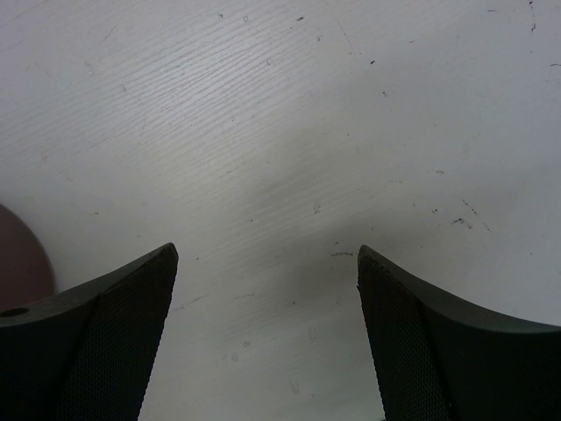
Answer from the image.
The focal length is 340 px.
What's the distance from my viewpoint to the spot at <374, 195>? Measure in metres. 0.239 m
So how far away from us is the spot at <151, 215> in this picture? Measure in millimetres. 248 mm
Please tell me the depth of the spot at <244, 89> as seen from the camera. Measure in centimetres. 22.9 cm
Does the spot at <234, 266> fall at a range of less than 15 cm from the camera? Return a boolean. false
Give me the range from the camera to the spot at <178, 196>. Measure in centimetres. 24.5 cm
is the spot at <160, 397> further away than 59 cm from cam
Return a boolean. false
